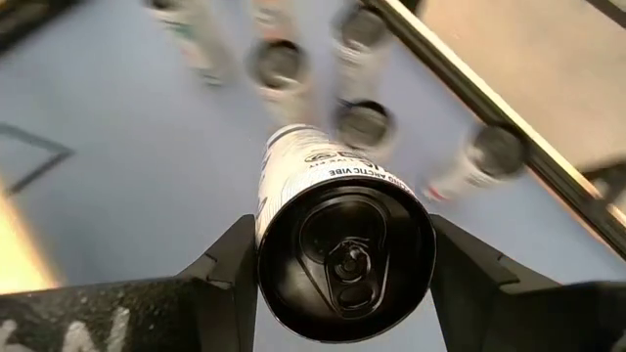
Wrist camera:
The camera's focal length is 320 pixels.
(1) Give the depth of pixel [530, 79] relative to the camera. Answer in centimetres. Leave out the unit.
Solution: 128
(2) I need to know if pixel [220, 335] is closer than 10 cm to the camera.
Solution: yes
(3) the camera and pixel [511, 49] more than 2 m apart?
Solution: no
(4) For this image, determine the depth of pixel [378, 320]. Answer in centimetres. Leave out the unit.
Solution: 9
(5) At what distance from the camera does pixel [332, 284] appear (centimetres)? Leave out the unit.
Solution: 9
